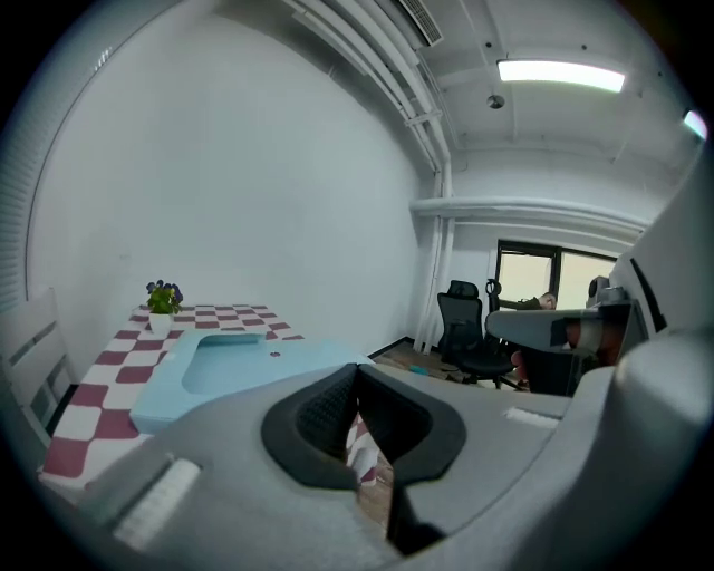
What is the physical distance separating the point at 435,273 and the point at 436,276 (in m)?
0.03

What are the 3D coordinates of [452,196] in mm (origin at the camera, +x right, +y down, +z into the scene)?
(1204, -1128, 1781)

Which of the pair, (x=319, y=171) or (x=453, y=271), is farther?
(x=453, y=271)

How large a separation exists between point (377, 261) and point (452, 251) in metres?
1.22

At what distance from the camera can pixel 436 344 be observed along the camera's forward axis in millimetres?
2120

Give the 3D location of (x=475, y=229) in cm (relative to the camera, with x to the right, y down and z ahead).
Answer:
(160.9, -77.7, 191.0)

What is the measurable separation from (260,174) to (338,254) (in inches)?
28.80

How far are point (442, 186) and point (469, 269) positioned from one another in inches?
45.96

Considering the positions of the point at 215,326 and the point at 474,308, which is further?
the point at 474,308

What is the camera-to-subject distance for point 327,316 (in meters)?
1.25

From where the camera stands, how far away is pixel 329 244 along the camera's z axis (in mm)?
1161

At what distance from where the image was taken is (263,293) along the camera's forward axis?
869 millimetres

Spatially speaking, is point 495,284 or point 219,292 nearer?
point 219,292

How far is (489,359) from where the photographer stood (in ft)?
3.48

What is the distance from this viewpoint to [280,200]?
2.765 feet

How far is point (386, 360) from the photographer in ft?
6.17

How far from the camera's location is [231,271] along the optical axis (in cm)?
72.4
